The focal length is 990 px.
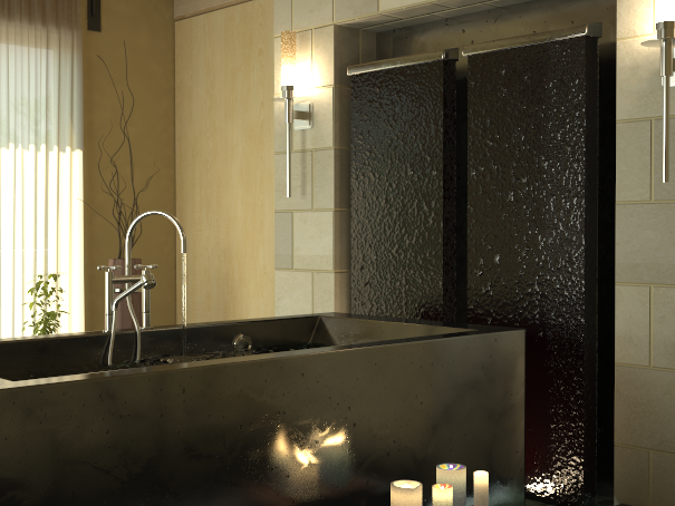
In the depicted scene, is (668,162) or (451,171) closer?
(668,162)

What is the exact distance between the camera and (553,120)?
13.2ft

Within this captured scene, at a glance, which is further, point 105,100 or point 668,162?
point 105,100

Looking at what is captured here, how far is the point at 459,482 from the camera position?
3059mm

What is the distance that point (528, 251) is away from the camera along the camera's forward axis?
4.13 metres

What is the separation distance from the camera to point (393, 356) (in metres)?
3.30

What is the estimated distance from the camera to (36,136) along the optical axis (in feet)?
18.9

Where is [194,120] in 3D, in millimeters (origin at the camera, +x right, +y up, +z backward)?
(-918, 849, -6331)

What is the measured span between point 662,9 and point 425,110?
1264mm

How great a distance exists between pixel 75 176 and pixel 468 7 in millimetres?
2673

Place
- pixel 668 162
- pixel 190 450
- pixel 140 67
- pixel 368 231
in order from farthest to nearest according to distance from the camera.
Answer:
pixel 140 67 > pixel 368 231 > pixel 668 162 > pixel 190 450

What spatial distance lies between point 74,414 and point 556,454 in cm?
224

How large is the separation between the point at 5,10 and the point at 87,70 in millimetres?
616

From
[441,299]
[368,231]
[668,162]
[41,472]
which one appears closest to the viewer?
[41,472]

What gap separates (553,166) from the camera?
13.2ft

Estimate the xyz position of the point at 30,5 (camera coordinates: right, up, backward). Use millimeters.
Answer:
(-1795, 1453, -5741)

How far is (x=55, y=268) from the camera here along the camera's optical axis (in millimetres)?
5874

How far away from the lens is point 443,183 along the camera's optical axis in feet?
14.6

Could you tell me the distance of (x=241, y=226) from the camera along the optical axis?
6001mm

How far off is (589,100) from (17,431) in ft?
8.46

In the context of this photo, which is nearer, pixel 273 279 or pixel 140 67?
pixel 273 279

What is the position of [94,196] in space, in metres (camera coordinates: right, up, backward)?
(-1.51, 0.35, -6.08)

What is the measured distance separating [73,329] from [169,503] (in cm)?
347
